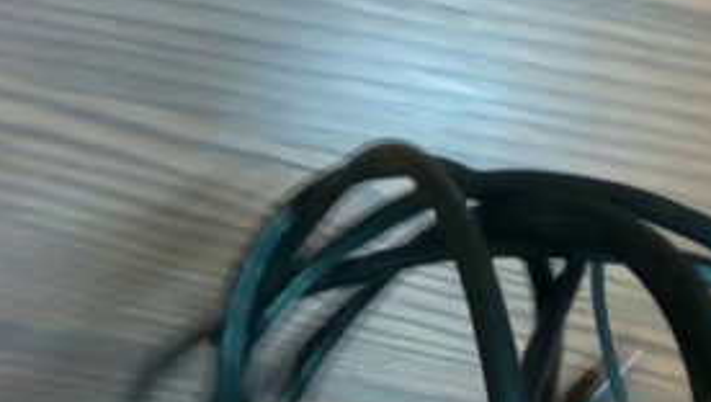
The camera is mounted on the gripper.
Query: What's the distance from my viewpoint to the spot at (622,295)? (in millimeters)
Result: about 305 mm
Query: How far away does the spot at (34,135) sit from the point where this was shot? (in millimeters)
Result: about 279 mm
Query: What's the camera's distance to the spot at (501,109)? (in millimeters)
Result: about 297 mm
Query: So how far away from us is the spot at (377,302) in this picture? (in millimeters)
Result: about 293 mm
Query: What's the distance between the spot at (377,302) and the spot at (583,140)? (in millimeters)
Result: about 95 mm
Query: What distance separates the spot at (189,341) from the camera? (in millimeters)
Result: about 286 mm
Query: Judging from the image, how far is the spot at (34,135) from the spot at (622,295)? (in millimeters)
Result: about 204 mm
